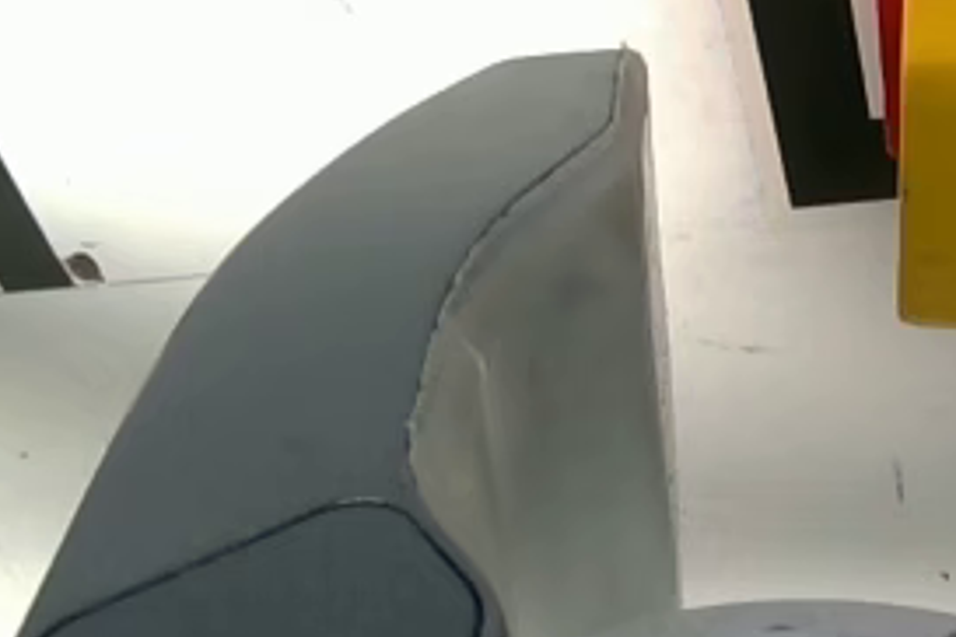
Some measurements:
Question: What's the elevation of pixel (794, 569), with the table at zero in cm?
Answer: 0.0

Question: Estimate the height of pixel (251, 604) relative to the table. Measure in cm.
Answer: 18.1

